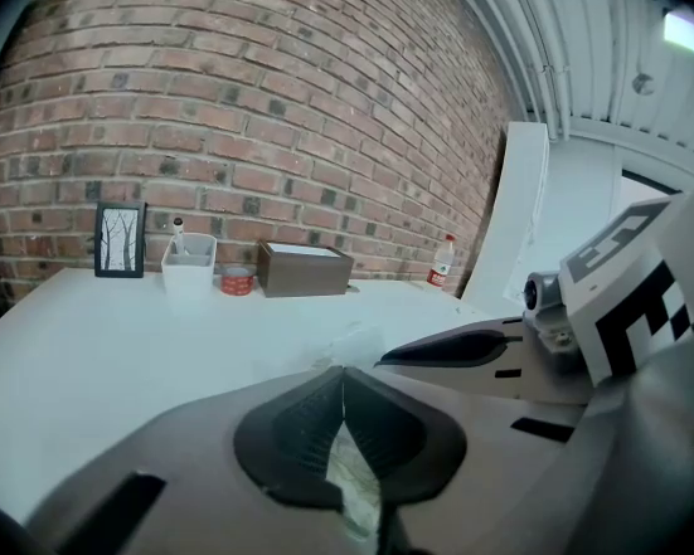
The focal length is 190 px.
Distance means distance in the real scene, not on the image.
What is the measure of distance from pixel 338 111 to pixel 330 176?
0.18 m

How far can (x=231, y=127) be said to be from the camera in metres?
0.29

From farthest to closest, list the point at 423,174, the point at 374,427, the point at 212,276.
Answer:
the point at 423,174 > the point at 212,276 > the point at 374,427

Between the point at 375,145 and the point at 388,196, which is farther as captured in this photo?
the point at 388,196

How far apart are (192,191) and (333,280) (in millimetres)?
361

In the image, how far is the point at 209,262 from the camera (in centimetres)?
30.9

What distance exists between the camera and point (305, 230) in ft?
1.58

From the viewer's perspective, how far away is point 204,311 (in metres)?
0.26

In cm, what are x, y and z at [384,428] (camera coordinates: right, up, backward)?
(1.7, -6.5, -6.9)

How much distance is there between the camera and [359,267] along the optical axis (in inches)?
25.04

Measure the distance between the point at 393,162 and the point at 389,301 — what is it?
0.43 m

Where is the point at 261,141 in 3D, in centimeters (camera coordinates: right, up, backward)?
(-18.4, 29.5, -33.6)

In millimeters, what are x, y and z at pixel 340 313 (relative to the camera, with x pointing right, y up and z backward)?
(-13, -74, -381)

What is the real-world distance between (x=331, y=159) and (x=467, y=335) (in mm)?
486

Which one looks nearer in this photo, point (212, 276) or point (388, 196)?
point (212, 276)

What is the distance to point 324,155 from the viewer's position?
1.396 ft

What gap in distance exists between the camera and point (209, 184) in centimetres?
31.6

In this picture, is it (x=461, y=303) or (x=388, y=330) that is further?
(x=461, y=303)

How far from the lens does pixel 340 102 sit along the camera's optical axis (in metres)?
0.38

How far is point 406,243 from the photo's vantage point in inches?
28.46

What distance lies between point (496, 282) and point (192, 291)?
138.6cm

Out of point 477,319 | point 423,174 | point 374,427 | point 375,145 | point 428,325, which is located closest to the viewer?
point 374,427

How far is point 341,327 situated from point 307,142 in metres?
0.42
